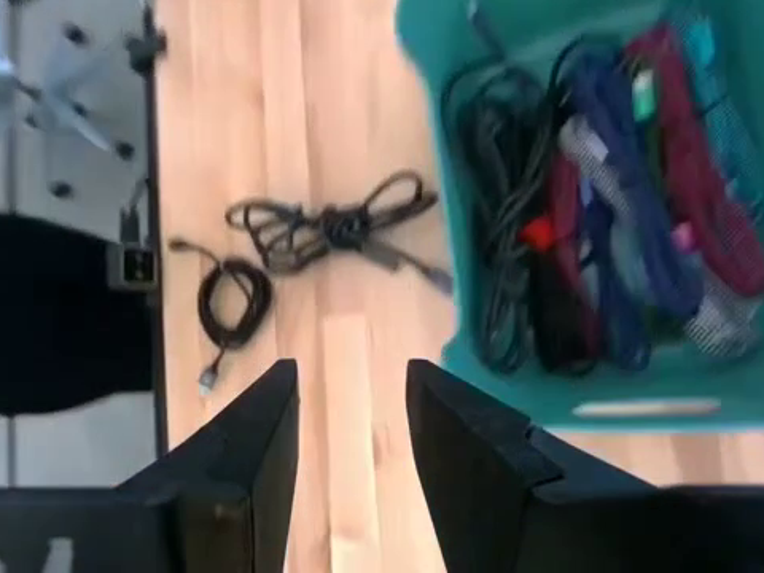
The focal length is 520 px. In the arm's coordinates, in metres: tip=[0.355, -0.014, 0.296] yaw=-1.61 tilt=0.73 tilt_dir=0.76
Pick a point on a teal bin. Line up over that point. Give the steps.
Teal bin: at (693, 392)
Where the gripper would land: (548, 362)
Error right in the image ≈ 0.074 m
Error up in the image ≈ -0.015 m
Image right, in the arm's axes = (cos(yaw), sin(yaw)) = (cos(-1.61), sin(-1.61)) = (-0.039, -0.999)
Image up, in the arm's axes = (-sin(yaw), cos(yaw)) = (0.999, -0.039)
Move = error right * image right + error up * image up = 0.074 * (-0.039, -0.999) + (-0.015) * (0.999, -0.039) = (-0.018, -0.073) m
Goal = tip + move = (0.355, -0.014) + (-0.018, -0.073) = (0.337, -0.087) m
Distance to move = sqrt((-0.018)^2 + (-0.073)^2) = 0.075 m
Already lined up (within 0.02 m)? 0.075 >= 0.02, so no
